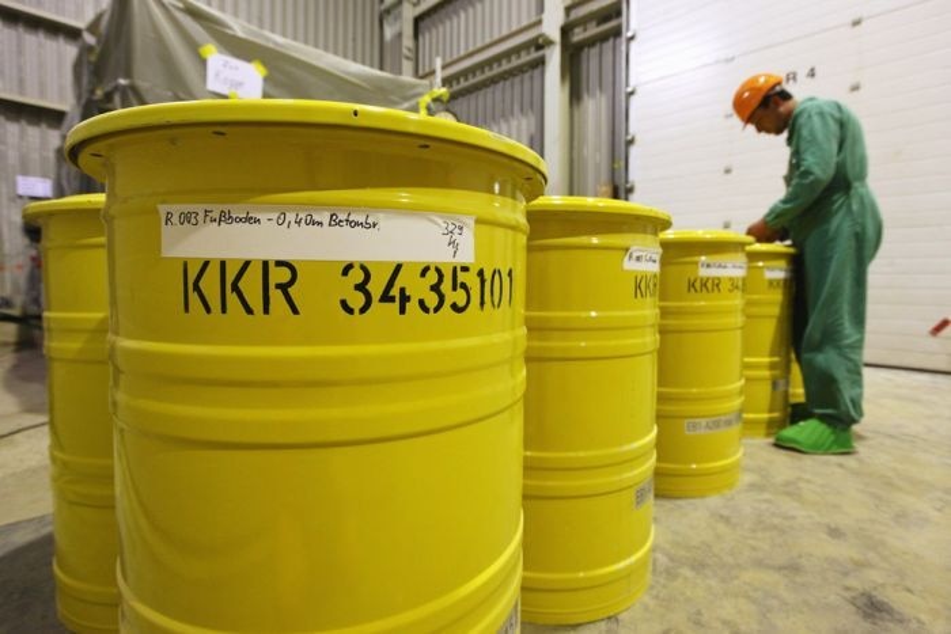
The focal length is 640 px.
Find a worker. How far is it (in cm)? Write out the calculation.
Pixel: (821, 253)
Edge pixels: (777, 76), (840, 451)
Apparent span = √((840 − 777)² + (451 − 76)²) = 380 px
True span ≈ 147.5 cm
Distance = focal length × true span ÷ apparent span = 640 × 147.5 ÷ 380 = 248.4 cm
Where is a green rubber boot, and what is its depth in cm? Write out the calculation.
Pixel: (815, 437)
Edge pixels: (776, 435), (851, 440)
Apparent span = √((851 − 776)² + (440 − 435)²) = 75 px
True span ≈ 29.0 cm
Distance = focal length × true span ÷ apparent span = 640 × 29.0 ÷ 75 = 247.5 cm
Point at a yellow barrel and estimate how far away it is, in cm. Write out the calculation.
Pixel: (591, 405)
Edge pixels: (583, 621), (595, 201)
Apparent span = √((595 − 583)² + (621 − 201)²) = 420 px
True span ≈ 93.4 cm
Distance = focal length × true span ÷ apparent span = 640 × 93.4 ÷ 420 = 142.3 cm
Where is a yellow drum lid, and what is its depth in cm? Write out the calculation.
Pixel: (298, 116)
Edge pixels: (74, 128), (542, 160)
Apparent span = √((542 − 74)² + (160 − 128)²) = 469 px
True span ≈ 63.8 cm
Distance = focal length × true span ÷ apparent span = 640 × 63.8 ÷ 469 = 87.1 cm
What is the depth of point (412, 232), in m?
0.909
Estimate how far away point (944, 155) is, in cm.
372.3
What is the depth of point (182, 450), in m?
0.903
